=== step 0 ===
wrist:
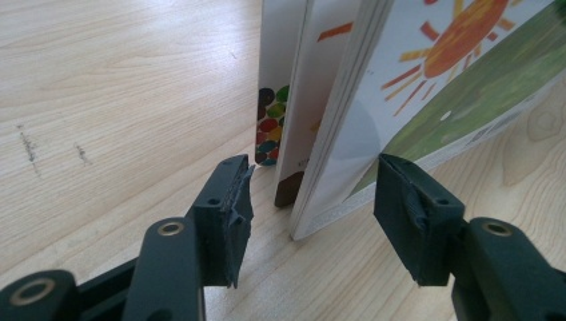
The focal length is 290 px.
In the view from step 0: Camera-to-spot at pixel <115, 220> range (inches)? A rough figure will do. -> 5 in.
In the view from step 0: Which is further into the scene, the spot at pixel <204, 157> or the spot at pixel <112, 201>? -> The spot at pixel <204, 157>.
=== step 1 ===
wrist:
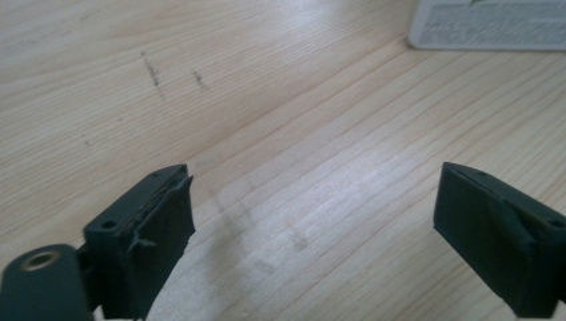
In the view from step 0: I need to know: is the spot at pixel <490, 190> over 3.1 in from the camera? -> Yep.
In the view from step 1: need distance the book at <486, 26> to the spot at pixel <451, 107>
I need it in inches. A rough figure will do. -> 2 in.
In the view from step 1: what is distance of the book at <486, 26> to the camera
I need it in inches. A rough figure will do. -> 6 in.
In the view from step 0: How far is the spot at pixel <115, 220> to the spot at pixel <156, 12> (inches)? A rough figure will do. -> 7 in.
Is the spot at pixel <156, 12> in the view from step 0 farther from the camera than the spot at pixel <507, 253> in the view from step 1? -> Yep.
